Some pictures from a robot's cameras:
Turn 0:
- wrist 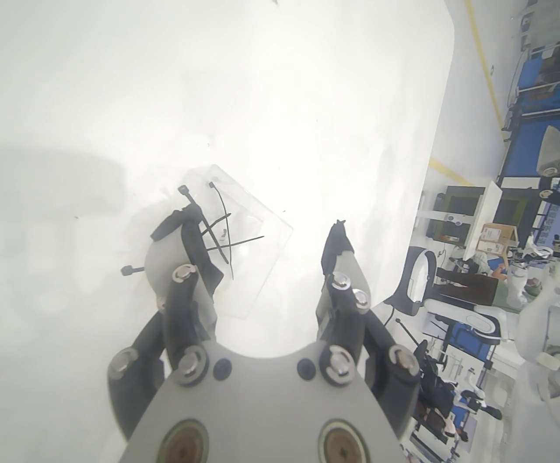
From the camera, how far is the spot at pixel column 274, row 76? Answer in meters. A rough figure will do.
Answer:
0.18
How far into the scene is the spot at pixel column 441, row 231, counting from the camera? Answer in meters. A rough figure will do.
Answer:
2.36
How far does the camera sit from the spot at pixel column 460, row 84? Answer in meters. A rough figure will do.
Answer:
2.20
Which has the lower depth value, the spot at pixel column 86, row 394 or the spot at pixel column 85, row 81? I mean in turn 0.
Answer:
spot at pixel column 85, row 81
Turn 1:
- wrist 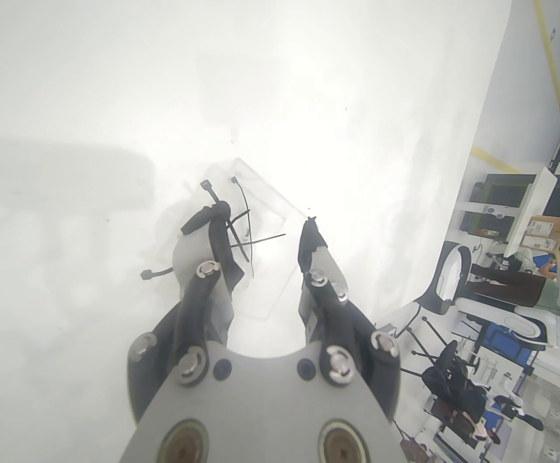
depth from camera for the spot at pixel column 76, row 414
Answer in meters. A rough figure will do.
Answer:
0.14
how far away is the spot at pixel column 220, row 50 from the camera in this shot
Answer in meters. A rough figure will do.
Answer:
0.14
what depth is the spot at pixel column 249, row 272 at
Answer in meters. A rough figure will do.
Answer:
0.19
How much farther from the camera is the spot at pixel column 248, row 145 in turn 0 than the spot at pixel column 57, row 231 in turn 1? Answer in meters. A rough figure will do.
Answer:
0.07
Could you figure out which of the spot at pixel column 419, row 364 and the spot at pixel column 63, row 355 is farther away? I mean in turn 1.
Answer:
spot at pixel column 419, row 364
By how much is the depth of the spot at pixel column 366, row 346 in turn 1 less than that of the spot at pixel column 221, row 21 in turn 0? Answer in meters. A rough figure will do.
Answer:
0.08
